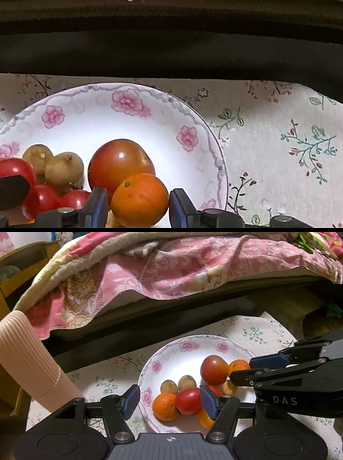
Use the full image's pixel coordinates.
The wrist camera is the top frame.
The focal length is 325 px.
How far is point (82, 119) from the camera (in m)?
0.26
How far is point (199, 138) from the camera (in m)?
0.21
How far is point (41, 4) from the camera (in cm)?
29.9
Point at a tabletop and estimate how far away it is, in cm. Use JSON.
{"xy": [329, 132], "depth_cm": 22.2}
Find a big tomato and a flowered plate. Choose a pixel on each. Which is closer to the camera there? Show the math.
Big tomato: pixel (119, 162), depth ≈ 18.9 cm
Flowered plate: pixel (134, 97), depth ≈ 25.1 cm
Depths: 18.9 < 25.1
Closer: big tomato
